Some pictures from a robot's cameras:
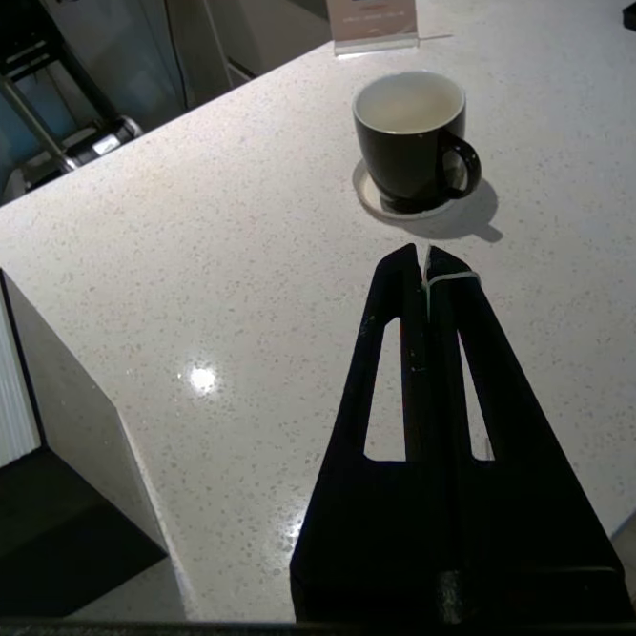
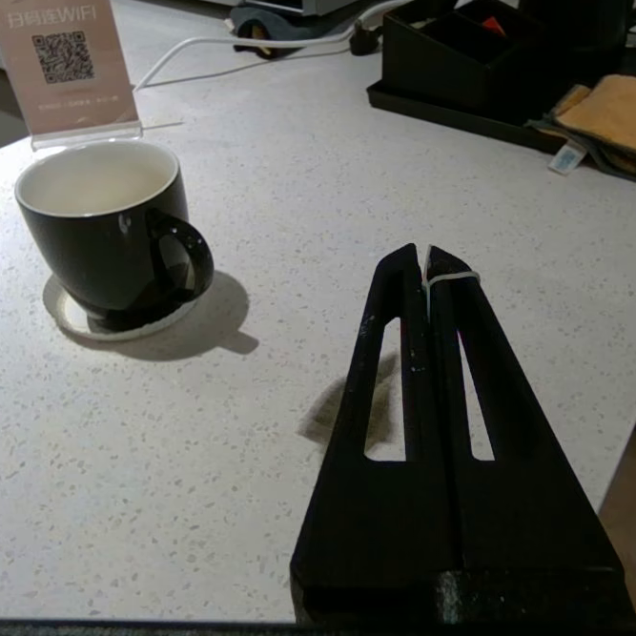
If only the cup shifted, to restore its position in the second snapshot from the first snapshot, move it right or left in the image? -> Left
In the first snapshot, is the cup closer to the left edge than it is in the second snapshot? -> No
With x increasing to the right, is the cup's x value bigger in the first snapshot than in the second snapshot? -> Yes
